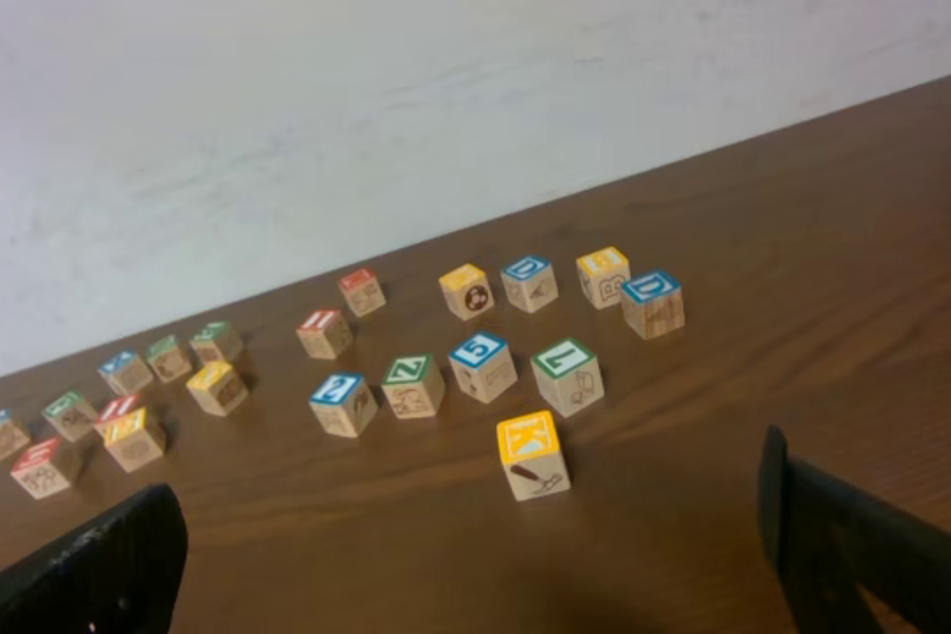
End to end, the yellow-topped cube at <529, 451> spans about 42 mm.
The width across the yellow-topped cube at <529, 451> works out to 29 mm.
The z-distance from the camera to the yellow-topped cube at <529, 451> is 288 mm.
